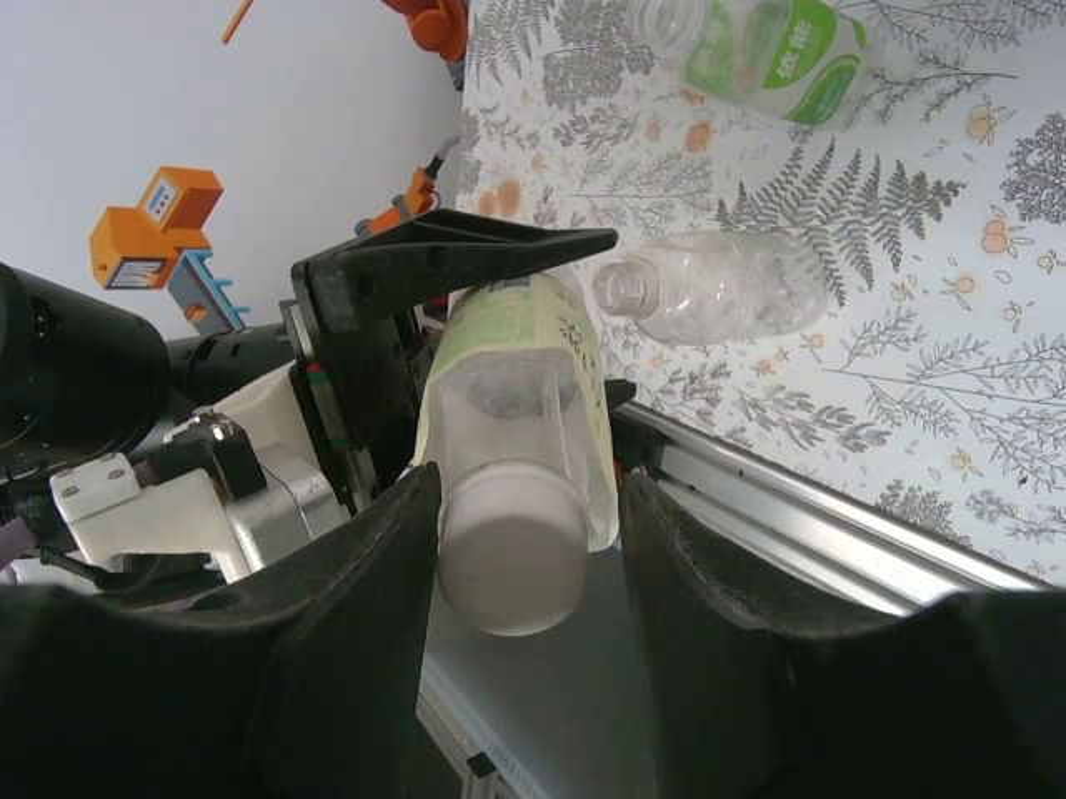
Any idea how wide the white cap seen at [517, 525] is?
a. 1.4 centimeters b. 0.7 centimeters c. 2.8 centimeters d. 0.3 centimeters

c. 2.8 centimeters

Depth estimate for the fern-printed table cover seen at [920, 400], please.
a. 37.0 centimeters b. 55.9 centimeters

a. 37.0 centimeters

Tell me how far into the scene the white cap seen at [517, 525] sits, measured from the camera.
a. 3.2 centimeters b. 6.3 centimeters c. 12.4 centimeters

c. 12.4 centimeters

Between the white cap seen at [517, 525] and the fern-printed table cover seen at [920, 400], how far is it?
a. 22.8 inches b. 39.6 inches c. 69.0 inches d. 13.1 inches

d. 13.1 inches

